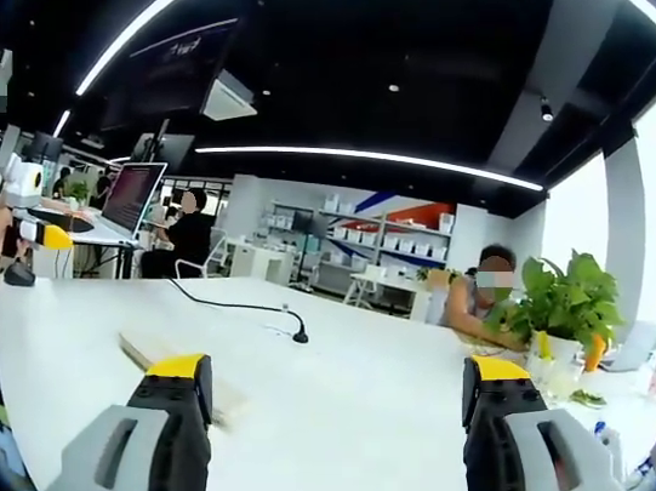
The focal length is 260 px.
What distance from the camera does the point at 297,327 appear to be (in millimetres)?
659

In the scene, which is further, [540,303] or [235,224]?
[235,224]

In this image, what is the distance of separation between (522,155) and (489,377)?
3.806 m

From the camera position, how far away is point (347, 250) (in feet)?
17.333

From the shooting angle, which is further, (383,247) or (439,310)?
(383,247)

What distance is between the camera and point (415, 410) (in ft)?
1.084

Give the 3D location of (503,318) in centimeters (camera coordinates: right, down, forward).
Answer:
(54.2, 22.7, 63.3)

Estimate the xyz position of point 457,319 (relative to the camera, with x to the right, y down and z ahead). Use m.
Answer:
(0.544, 0.314, 0.948)

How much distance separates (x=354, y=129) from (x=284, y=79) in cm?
131.9

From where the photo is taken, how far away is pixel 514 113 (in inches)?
74.19

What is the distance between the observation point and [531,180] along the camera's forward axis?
9.765 feet

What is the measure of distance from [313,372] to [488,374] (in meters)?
0.394

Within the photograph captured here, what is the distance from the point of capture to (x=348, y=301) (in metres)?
3.308

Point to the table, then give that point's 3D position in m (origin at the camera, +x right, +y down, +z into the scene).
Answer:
(342, 439), at (0.015, 0.237, 0.246)

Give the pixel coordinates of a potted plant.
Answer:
(566, 300)

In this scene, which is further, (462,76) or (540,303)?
(462,76)

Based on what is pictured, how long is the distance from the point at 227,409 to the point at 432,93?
303.9 centimetres

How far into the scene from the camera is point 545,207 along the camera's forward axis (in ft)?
9.675

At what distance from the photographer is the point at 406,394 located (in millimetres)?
384

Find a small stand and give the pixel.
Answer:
(300,337)
